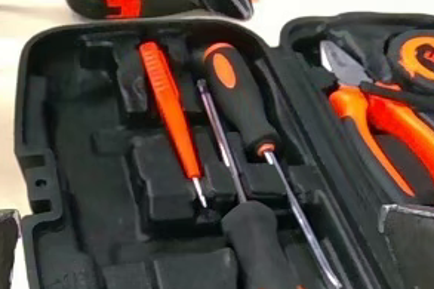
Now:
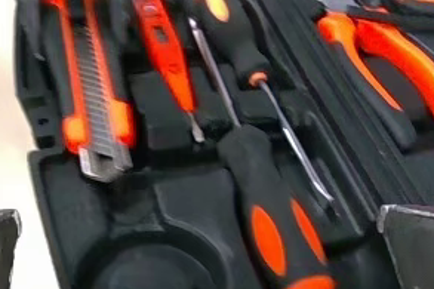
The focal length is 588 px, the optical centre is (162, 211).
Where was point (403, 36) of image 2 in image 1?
[416, 115]
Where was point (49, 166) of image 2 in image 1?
[43, 233]
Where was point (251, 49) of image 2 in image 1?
[259, 118]
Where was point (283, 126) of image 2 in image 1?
[291, 203]
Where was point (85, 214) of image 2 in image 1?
[77, 288]
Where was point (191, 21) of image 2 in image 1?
[200, 84]
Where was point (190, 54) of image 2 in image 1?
[197, 118]
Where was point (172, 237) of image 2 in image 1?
out of view
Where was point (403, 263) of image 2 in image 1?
on the gripper
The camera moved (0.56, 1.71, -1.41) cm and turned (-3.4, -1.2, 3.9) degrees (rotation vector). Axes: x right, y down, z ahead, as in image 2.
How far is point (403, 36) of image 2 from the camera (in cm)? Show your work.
Same point in image 1: (416, 115)
Lens distortion: small
Without the rotation = (416, 115) rotated by (3.4, 1.2, -3.9) degrees = (426, 60)
Disparity in y = 60 − 36 = 24 px
Pixels from centre = 60 − 211 = -151 px
Depth = (focal length × move down − pixels from centre × move ahead) / disparity = (588 × 1.71 − (-151) × (-1.41)) / 24 = (1005.48 − 212.91) / 24 = 792.57 / 24 = 33.0 cm
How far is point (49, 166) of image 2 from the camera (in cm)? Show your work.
Same point in image 1: (43, 233)
Lens distortion: small
Without the rotation = (43, 233) rotated by (3.4, 1.2, -3.9) degrees = (56, 206)
Disparity in y = 206 − 166 = 40 px
Pixels from centre = 206 − 211 = -5 px
Depth = (focal length × move down − pixels from centre × move ahead) / disparity = (588 × 1.71 − (-5) × (-1.41)) / 40 = (1005.48 − 7.05) / 40 = 998.43 / 40 = 25.0 cm
